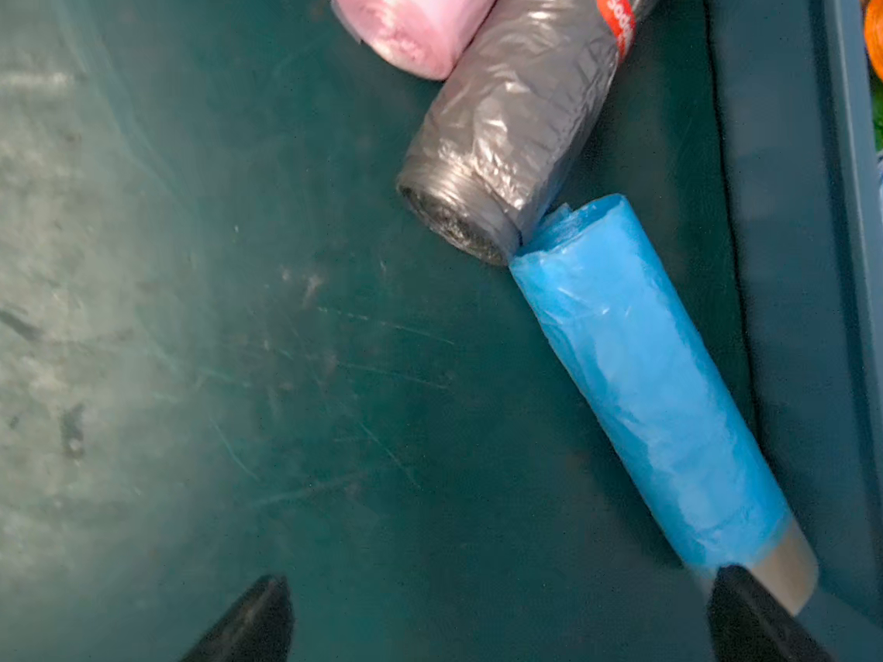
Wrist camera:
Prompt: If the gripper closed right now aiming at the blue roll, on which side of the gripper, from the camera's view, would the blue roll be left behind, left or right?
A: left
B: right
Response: B

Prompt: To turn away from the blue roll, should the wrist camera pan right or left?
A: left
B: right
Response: A

